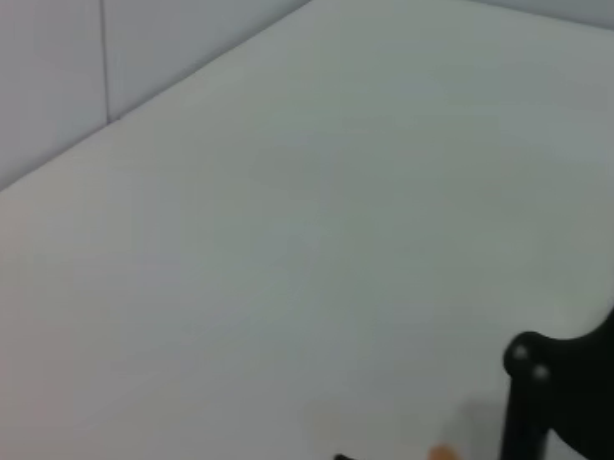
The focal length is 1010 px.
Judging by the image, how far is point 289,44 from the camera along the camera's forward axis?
0.829 m

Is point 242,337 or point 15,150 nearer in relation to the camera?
point 242,337

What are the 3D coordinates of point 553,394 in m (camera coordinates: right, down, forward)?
(0.083, 0.056, 0.340)

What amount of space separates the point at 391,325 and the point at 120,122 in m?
0.268

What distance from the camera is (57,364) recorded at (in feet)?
1.568

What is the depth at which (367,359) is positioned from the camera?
0.494 metres

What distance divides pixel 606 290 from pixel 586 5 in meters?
0.440

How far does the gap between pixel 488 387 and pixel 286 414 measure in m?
0.099

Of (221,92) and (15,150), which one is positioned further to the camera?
(221,92)

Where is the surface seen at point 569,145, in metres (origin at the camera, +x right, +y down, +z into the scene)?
(0.186, -0.060, 0.709)

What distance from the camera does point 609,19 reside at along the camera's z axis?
2.997ft

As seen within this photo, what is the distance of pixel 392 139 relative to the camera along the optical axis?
699mm

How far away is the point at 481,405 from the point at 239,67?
398 millimetres

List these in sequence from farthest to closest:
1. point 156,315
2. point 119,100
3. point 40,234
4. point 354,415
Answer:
point 119,100 → point 40,234 → point 156,315 → point 354,415

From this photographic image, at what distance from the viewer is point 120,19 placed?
2.182 ft

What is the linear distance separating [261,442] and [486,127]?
1.186ft

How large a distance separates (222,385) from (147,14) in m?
0.317

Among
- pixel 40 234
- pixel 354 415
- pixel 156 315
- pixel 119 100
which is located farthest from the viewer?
pixel 119 100

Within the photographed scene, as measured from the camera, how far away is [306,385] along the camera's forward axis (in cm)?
47.4

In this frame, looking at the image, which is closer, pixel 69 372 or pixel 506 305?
pixel 69 372

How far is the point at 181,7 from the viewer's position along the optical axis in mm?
727

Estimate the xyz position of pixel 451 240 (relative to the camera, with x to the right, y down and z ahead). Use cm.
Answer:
(8.5, 0.6, 59.1)

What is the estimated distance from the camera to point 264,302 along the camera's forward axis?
527mm
